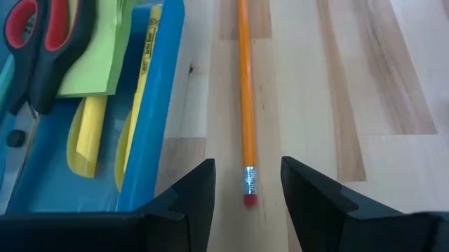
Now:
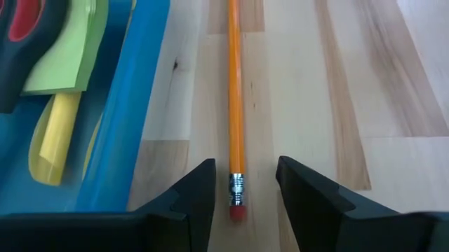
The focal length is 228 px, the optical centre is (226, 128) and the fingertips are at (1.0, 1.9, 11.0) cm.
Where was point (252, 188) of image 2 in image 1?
[262, 180]
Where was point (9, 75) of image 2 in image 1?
[47, 81]
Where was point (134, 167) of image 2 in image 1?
[158, 163]
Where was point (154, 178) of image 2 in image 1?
[175, 172]
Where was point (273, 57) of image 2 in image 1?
[280, 62]
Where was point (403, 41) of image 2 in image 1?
[398, 47]
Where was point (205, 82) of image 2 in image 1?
[219, 85]
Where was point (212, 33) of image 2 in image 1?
[224, 39]
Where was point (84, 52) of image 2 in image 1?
[113, 59]
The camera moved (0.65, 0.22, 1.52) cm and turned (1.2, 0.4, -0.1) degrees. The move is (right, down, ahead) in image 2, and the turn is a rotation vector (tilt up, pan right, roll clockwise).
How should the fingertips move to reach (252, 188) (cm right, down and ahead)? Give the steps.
In image 1: (262, 180)
Lens distortion: small
With the camera's turn undone = (262, 180) rotated by (-1.2, -0.4, 0.1) degrees = (260, 185)
Parallax in x = 260 - 252 = 8 px, too small to triangulate
Depth ≈ 10.7 cm
Right of the camera = (x - centre x) * depth / focal length = (252 - 226) * 10.7 / 228 = 1.2 cm
Down from the camera = (y - centre y) * depth / focal length = (188 - 128) * 10.7 / 228 = 2.8 cm
Offset = (right, down, depth) - fingertips = (1.2, 2.8, 10.7) - (1.0, 1.9, 11.0) = (0.2, 0.9, -0.3) cm
Between the fingers? yes
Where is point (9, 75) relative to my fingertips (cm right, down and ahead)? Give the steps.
In image 1: (47, 81)
Lens distortion: small
With the camera's turn undone = (47, 81) rotated by (-1.2, -0.4, 0.1) degrees = (45, 85)
Parallax in x = 45 - 9 = 36 px
Pixels from centre = 45 - 226 = -181 px
Depth = (focal length * move right - pixels from centre * move ahead) / parallax = (228 * 0.65 - (-181) * 1.52) / 36 = (148.2 - (-275.12)) / 36 = 423.32 / 36 = 11.8 cm
Right of the camera ≈ -11.4 cm
Down from the camera ≈ -2.8 cm
Offset = (right, down, depth) - fingertips = (-11.4, -2.8, 11.8) - (1.0, 1.9, 11.0) = (-12.4, -4.7, 0.8) cm
Between the fingers? no
